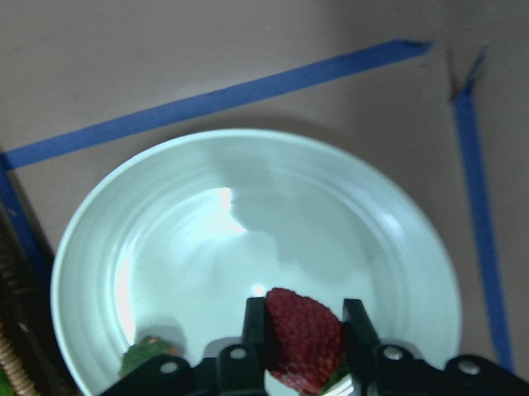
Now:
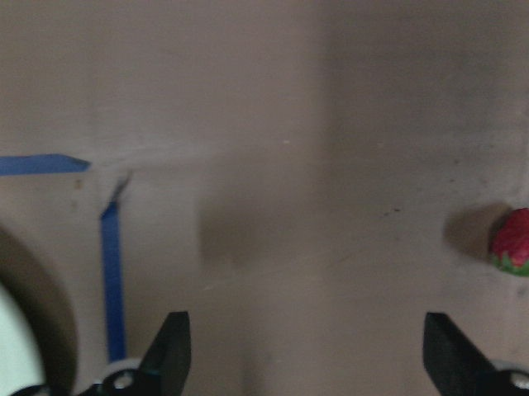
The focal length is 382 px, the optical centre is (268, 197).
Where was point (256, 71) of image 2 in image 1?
out of view
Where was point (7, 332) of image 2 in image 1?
out of view
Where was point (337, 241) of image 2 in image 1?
out of view
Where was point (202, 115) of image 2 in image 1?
out of view
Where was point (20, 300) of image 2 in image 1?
out of view
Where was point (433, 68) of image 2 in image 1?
out of view
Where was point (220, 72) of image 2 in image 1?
out of view
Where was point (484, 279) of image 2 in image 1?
out of view
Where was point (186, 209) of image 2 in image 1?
out of view
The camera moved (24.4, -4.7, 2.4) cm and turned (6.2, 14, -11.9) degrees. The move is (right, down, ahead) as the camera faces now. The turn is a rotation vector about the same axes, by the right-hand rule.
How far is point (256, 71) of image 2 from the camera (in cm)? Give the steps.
Same point in image 1: out of view, so can't triangulate
Depth by eye ≈ 18.4 cm
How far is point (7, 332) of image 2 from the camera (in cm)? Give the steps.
Same point in image 1: out of view, so can't triangulate
Depth by eye ≈ 18.0 cm
